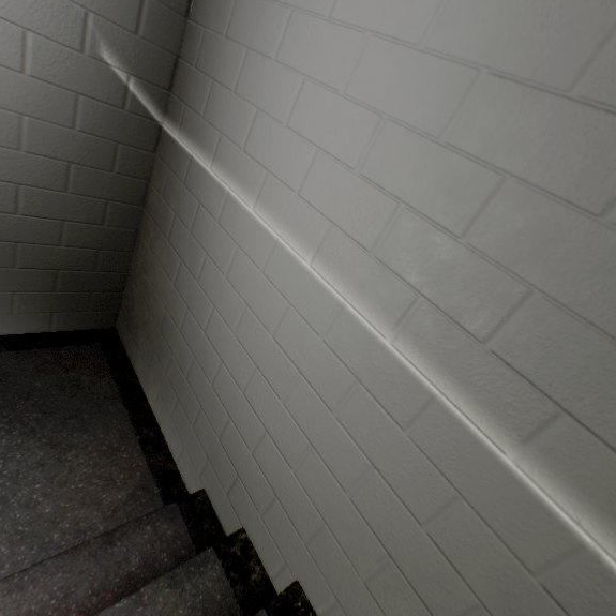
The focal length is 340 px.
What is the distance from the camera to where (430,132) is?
0.89 m

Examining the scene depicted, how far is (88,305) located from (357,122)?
219 centimetres

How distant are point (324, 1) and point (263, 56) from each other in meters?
0.31

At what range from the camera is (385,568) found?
1017 millimetres

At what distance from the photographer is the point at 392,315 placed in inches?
38.6

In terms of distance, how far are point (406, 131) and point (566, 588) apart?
113 centimetres

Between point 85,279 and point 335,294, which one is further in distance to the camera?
point 85,279

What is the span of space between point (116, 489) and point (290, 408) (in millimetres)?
1156

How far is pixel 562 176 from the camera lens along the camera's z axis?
0.71 metres

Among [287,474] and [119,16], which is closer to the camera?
[287,474]

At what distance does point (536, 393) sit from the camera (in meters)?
0.74

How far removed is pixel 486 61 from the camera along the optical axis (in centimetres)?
80

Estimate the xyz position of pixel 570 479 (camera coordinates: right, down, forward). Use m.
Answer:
(0.54, 0.36, 0.70)

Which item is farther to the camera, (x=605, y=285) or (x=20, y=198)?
(x=20, y=198)

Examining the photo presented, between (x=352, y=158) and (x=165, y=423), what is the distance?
6.00 feet

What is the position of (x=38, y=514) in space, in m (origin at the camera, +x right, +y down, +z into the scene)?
(-1.21, 0.93, 1.51)

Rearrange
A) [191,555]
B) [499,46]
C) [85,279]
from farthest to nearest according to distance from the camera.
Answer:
[85,279] > [191,555] > [499,46]

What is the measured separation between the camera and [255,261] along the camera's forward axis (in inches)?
55.4

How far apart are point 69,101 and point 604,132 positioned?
81.2 inches

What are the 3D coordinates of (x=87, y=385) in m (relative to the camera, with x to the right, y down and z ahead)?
(-1.38, 0.48, 2.12)

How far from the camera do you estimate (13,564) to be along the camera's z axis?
1.35 metres

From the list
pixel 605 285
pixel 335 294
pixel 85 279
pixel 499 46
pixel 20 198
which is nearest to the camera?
pixel 605 285

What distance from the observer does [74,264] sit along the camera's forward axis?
2129mm
